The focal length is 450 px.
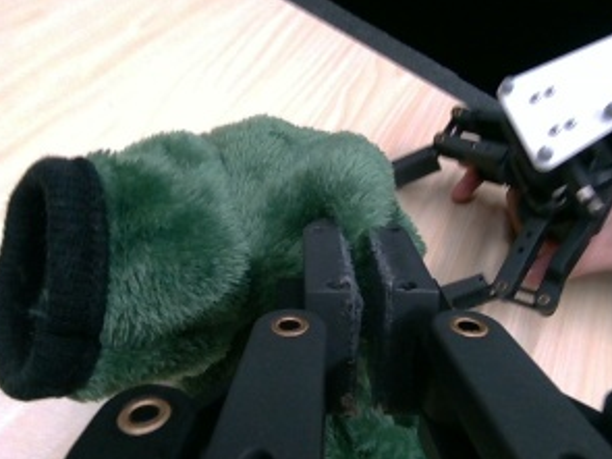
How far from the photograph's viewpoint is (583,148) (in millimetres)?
213

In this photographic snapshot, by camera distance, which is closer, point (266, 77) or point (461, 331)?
point (461, 331)

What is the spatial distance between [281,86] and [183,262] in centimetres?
28.0

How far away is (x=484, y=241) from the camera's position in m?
0.328

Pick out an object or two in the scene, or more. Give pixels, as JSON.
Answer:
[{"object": "black cuff", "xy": [48, 279]}]

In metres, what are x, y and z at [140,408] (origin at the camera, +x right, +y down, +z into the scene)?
(-0.021, 0.023, 0.058)

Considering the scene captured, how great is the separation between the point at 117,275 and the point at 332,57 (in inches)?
13.79

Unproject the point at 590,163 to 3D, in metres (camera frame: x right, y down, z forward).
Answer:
(0.138, -0.032, 0.215)

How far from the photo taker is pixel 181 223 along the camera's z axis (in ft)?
0.364

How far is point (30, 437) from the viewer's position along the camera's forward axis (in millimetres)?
196

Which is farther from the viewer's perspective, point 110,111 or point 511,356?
point 110,111

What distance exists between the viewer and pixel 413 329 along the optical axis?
0.081 meters

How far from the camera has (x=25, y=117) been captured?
0.925 ft

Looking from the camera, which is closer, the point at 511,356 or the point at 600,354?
the point at 511,356

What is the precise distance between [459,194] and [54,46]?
30.8cm

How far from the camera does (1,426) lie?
19.5 cm

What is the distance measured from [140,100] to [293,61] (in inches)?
5.27

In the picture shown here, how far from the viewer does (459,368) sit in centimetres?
6.3
